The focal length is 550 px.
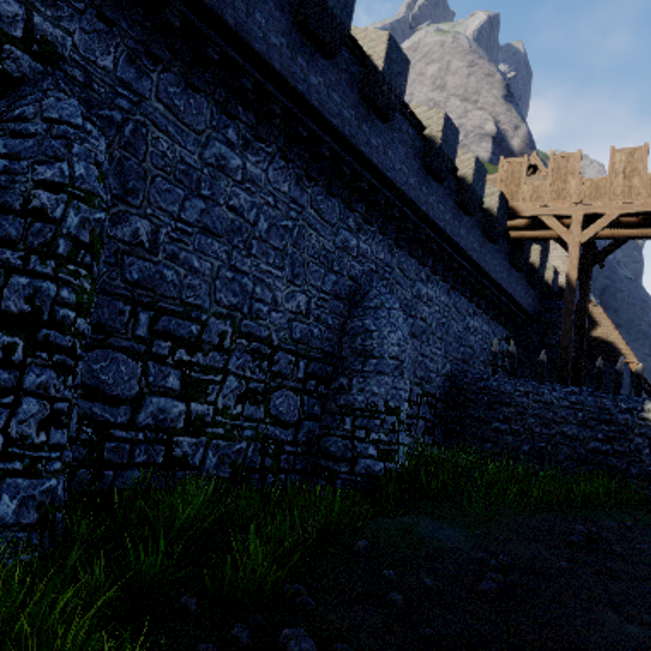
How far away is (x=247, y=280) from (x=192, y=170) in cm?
265

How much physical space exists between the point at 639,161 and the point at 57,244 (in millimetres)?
21148

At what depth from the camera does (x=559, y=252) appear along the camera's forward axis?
106ft

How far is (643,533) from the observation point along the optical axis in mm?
13045

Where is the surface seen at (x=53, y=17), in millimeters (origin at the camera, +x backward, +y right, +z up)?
(-7228, -3971, 4501)

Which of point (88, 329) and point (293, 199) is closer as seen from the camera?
point (88, 329)

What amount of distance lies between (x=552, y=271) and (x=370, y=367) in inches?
762

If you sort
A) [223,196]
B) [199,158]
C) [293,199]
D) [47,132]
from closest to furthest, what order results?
[47,132], [199,158], [223,196], [293,199]

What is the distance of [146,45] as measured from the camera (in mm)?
8607

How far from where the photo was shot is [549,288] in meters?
30.2

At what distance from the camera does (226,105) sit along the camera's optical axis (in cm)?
1022

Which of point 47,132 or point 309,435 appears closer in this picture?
point 47,132

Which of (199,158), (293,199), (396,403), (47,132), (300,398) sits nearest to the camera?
(47,132)

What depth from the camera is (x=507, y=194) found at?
75.5 feet

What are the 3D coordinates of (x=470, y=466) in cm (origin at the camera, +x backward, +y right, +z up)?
(-1680, 402, -397)

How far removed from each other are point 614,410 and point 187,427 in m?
14.6

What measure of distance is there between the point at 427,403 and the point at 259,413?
9.31 m

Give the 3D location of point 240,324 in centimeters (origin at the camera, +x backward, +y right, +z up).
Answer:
(-1138, -181, 3)

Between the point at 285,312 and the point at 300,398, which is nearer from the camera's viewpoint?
the point at 285,312

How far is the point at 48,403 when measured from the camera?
626 centimetres

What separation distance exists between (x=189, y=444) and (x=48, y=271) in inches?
204

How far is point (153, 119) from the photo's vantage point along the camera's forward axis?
8931 millimetres

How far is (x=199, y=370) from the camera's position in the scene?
1050 cm
